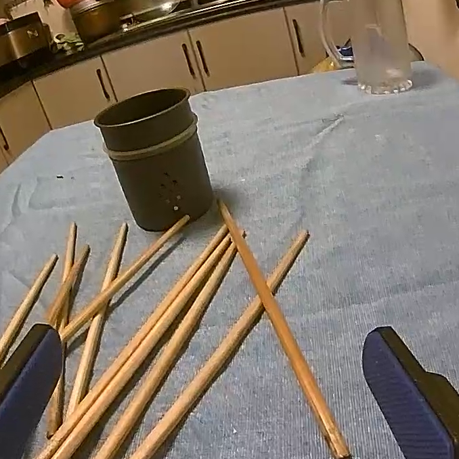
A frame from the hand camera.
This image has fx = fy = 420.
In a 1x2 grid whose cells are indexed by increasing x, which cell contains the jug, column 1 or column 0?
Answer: Column 1.
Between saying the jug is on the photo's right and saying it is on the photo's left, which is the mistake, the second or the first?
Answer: The second.
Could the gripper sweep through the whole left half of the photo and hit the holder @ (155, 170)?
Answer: Yes.
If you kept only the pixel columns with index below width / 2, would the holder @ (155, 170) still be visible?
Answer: Yes.
